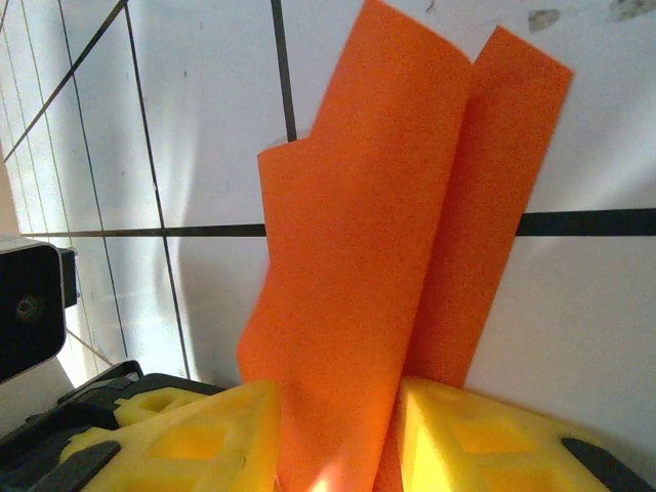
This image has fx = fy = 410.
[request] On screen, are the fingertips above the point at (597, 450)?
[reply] Yes
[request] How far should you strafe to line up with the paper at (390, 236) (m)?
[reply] 0.011 m to the right
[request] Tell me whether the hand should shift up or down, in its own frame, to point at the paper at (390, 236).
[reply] Up
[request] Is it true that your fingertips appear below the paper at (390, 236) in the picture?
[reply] Yes
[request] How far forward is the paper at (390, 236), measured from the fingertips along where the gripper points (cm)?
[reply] Approximately 1.2 cm
